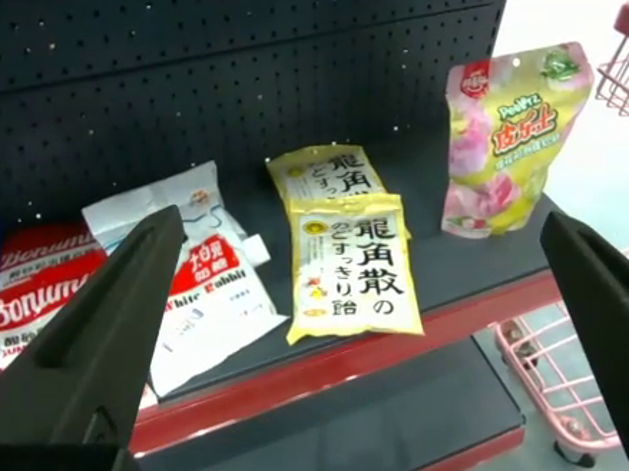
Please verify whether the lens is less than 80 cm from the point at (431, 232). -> yes
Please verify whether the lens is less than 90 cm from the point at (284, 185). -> yes
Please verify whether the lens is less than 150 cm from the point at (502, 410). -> yes
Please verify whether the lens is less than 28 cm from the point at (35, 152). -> no
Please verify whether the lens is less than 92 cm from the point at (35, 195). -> yes
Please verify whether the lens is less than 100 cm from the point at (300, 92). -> yes
